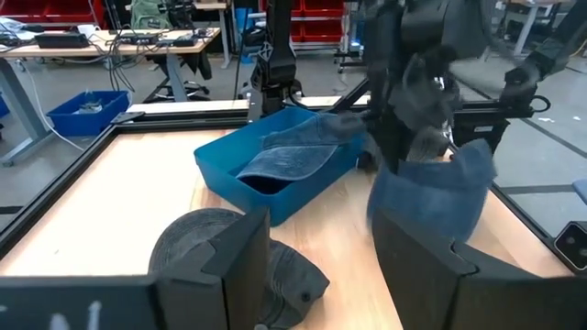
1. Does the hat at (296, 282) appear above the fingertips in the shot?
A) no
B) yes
A
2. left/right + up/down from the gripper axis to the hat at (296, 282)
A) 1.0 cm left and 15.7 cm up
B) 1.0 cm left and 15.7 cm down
B
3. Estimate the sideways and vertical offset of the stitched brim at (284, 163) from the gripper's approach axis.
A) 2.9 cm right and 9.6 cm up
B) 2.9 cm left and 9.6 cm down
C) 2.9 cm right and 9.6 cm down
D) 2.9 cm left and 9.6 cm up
B
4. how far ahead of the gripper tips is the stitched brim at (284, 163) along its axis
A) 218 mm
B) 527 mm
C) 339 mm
C
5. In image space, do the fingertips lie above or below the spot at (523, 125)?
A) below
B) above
A
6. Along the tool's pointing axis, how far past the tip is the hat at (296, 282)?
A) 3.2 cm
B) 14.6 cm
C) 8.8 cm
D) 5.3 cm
B
